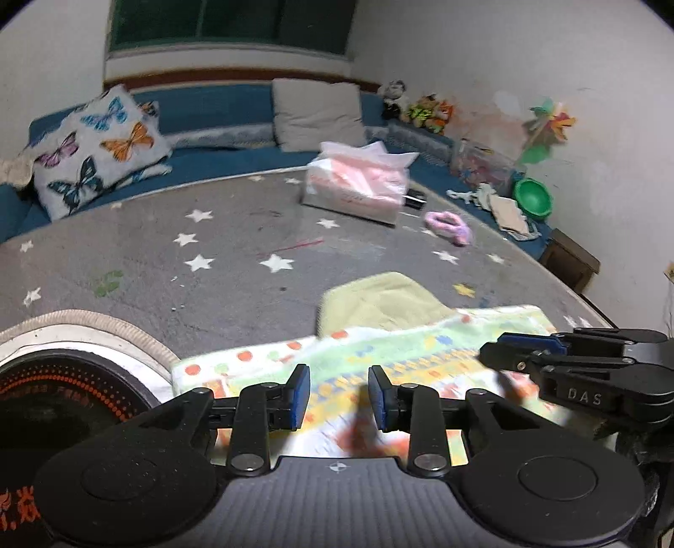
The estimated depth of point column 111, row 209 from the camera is 0.303 m.
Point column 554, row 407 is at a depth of 0.184 m.
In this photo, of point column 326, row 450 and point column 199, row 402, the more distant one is point column 326, row 450.
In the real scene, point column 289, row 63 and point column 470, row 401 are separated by 2.674 m, point to point.
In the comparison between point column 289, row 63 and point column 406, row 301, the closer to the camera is point column 406, row 301.
